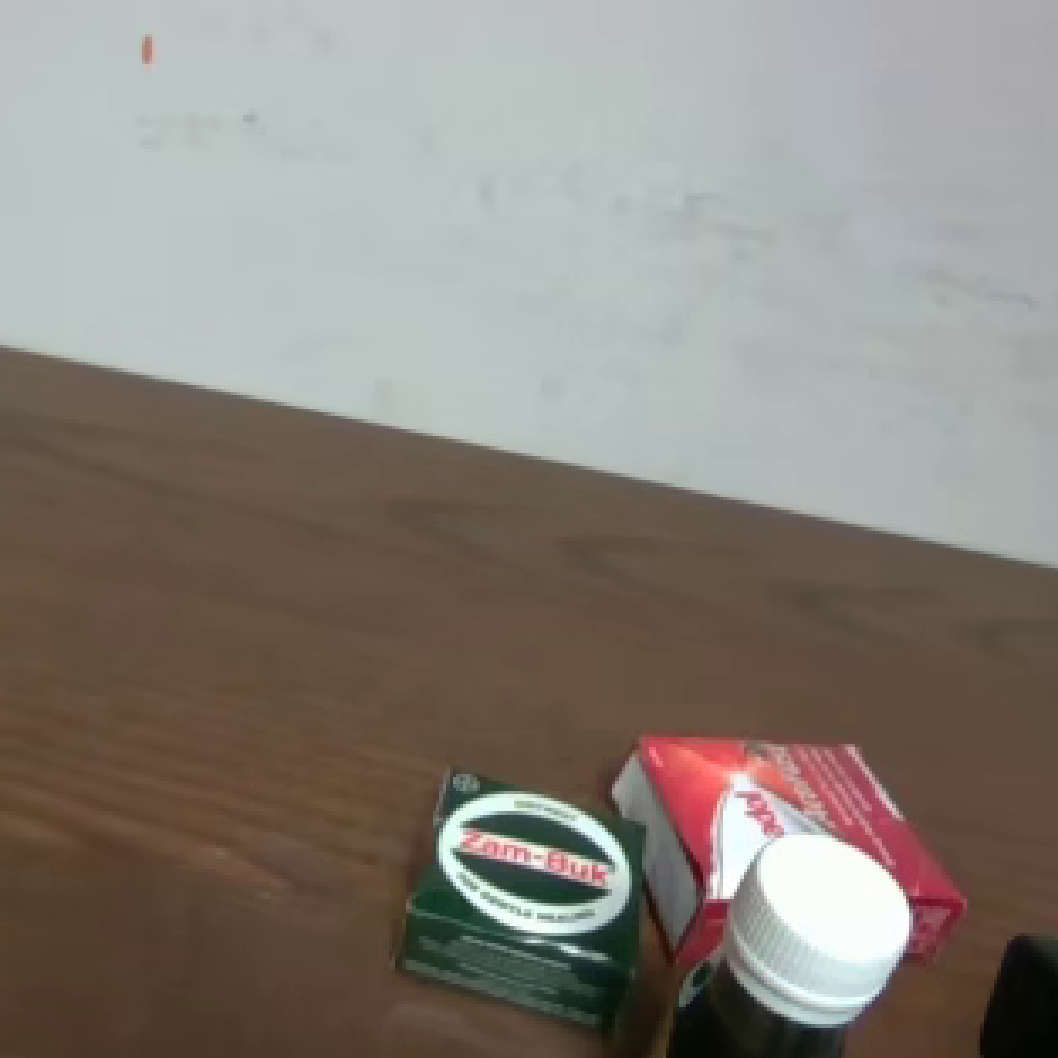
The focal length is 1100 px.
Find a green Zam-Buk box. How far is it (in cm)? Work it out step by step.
Location: (525, 897)
Opposite edges: (428, 869), (638, 933)
Size in the image = √((638 − 428)² + (933 − 869)²) = 220 px
True size ≈ 5.9 cm
Depth = focal length × true size ÷ size in the image = 1100 × 5.9 ÷ 220 = 29.5 cm
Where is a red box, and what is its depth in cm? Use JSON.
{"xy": [721, 792], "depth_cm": 33.5}
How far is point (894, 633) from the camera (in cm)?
51.8
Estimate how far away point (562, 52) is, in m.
0.502
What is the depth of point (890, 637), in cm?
51.4
